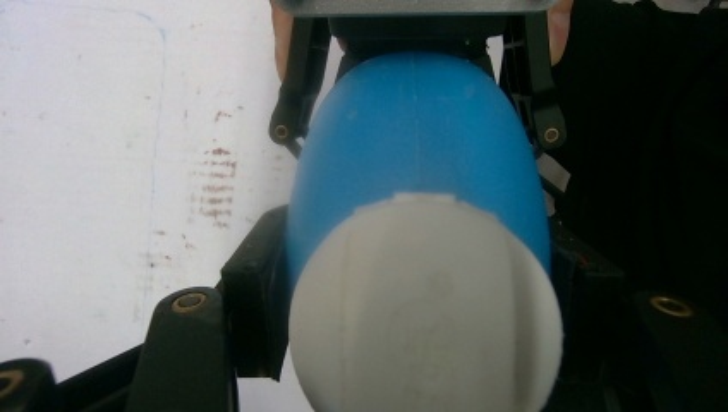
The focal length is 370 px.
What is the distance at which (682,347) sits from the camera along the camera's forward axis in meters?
0.058

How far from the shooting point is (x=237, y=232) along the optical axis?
343 mm

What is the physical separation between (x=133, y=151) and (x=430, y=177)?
1.183ft

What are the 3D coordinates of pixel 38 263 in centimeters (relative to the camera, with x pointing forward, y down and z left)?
(35.4, 5.5, 31.2)

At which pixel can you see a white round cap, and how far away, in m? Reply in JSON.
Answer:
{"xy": [424, 308], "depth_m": 0.058}

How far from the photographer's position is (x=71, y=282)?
354 mm

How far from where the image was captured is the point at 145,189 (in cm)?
34.5

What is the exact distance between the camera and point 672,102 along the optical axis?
35.0cm

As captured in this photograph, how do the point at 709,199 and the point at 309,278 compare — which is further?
the point at 709,199

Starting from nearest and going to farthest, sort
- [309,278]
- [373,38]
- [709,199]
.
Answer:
[309,278] < [373,38] < [709,199]

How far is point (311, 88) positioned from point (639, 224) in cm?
38.6

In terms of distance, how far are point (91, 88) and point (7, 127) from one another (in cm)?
9.1

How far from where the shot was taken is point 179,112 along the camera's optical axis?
34.0 cm

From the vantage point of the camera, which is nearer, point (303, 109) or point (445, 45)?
point (445, 45)

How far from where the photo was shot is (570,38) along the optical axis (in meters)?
0.408

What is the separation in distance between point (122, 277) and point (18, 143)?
0.160 m

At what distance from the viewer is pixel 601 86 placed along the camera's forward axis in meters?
0.399

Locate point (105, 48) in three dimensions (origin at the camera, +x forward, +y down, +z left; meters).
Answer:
(0.341, -0.146, 0.239)
